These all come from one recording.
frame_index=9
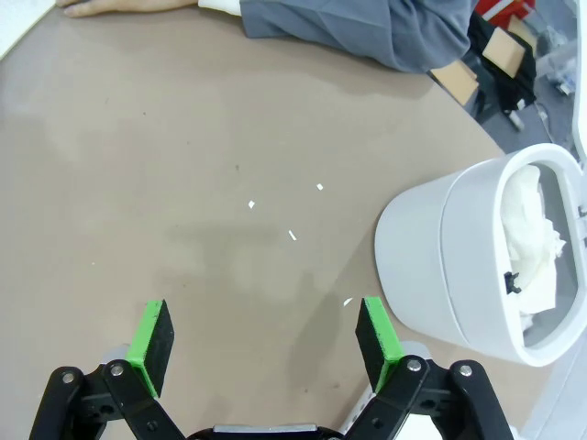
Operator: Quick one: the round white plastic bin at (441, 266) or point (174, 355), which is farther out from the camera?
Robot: point (174, 355)
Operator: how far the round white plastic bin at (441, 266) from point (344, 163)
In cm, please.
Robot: 12.5
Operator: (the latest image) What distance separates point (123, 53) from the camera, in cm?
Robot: 23.5
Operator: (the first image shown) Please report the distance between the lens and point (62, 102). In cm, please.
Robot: 21.9
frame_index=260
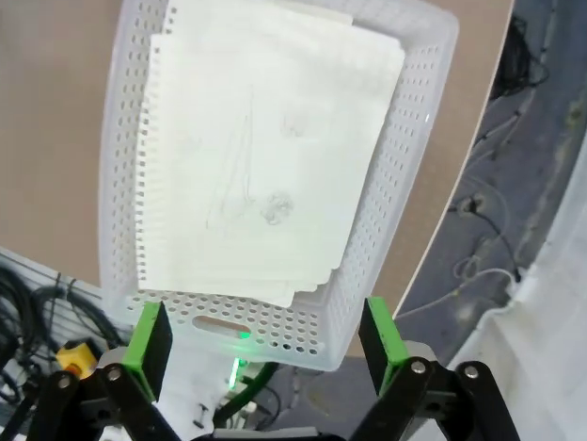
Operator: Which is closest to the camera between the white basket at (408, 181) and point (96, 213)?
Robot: white basket at (408, 181)
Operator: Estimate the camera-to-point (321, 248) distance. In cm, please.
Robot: 31.1
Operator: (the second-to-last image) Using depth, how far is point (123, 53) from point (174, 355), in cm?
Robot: 25.4
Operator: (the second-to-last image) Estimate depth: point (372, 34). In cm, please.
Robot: 24.4
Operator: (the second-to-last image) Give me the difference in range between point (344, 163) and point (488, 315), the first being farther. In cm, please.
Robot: 11.8
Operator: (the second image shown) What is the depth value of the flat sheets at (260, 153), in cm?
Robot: 28.0
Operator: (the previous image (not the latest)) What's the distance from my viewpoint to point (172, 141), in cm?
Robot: 24.0
